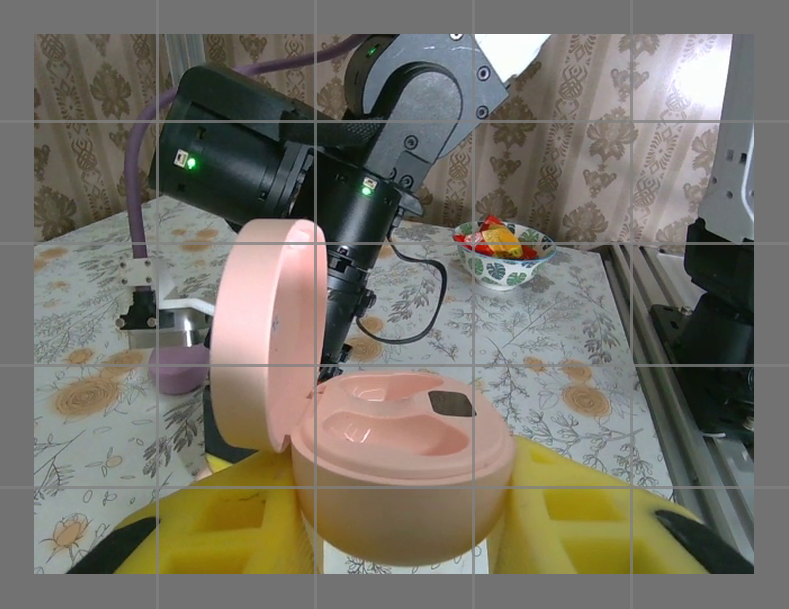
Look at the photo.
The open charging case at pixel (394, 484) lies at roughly 60 mm from the camera.
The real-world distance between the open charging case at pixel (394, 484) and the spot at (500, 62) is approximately 213 mm.
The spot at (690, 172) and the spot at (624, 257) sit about 147 mm from each other.
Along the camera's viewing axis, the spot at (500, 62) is 211 mm out.
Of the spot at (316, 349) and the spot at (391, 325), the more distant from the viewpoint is the spot at (391, 325).
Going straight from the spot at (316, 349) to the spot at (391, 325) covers 341 mm.
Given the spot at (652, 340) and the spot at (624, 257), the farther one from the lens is the spot at (624, 257).
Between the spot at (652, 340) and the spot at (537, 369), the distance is 147 mm.
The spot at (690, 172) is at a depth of 619 mm.
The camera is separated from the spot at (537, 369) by 403 mm.
